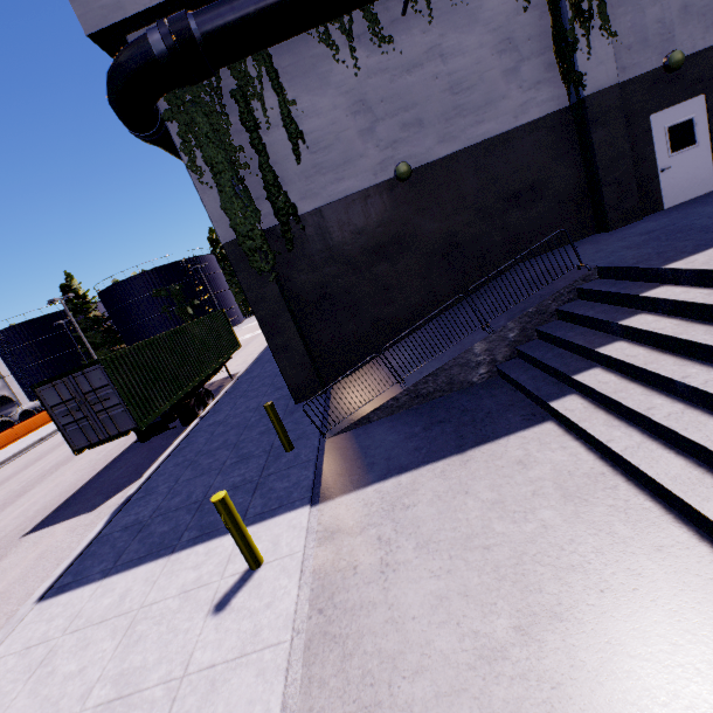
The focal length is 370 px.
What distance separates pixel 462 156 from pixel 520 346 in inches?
226

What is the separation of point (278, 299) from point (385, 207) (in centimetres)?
392

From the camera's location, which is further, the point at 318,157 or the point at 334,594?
the point at 318,157

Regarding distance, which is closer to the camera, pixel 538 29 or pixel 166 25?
pixel 166 25

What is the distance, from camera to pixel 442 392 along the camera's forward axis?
26.5ft

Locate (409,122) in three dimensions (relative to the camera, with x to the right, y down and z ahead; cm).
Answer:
(141, -620, 987)

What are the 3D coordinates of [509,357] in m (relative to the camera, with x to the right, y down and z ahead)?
(3.25, 0.01, 7.92)

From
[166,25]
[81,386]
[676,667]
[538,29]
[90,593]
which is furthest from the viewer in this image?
[81,386]

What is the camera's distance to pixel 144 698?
3.96 metres

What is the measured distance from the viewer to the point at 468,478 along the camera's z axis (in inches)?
209

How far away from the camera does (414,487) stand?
18.3 feet

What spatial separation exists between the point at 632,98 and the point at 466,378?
876cm

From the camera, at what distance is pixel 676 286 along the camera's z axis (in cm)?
568

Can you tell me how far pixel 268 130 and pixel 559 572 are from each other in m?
11.0

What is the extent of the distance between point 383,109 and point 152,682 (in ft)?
39.0

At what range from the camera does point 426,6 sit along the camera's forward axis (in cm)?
924

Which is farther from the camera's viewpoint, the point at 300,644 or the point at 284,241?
the point at 284,241

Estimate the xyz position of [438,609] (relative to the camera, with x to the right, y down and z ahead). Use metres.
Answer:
(0.82, 2.50, 3.68)

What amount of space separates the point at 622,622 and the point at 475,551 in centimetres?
142

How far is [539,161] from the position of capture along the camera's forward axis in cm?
1020

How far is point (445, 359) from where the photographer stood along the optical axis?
8061mm

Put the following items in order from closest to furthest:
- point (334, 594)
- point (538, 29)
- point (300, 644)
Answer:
point (300, 644) < point (334, 594) < point (538, 29)

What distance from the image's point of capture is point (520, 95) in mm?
9781
